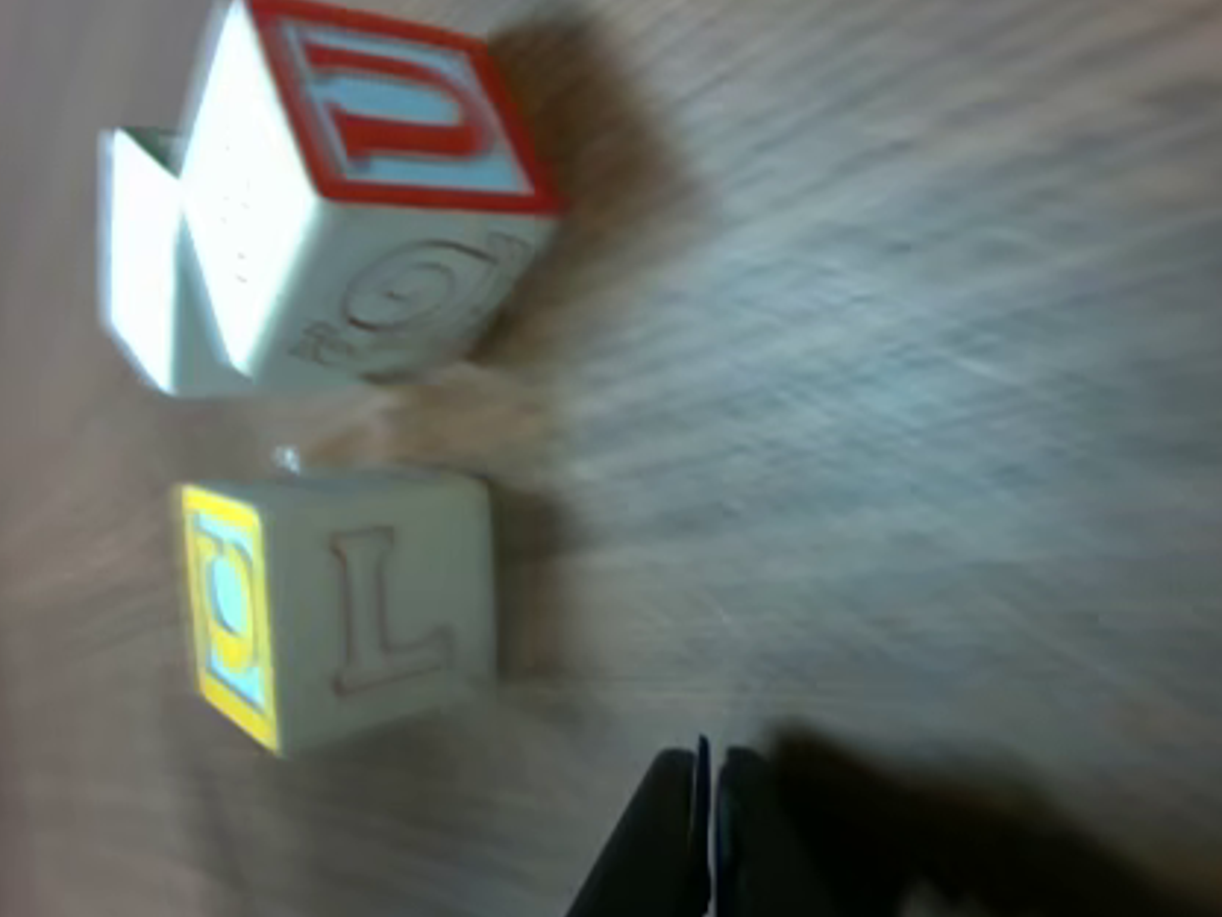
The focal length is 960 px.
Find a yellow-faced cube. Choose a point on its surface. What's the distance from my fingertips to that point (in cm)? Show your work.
Where the fingertips would meet: pixel (711, 792), depth ≈ 9.5 cm
Yellow-faced cube: pixel (342, 562), depth ≈ 11.4 cm
Forward = object depth - fingertip depth = 11.4 - 9.5 = 1.9 cm
Right of the fingertips ≈ -4.4 cm
Down from the fingertips ≈ -2.0 cm
Total distance = √(forward² + right² + down²) = √(1.9² + (-4.4)² + (-2.0)²) = 5.2 cm
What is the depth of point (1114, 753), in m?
0.069
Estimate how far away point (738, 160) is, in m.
0.090
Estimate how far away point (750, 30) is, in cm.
8.7
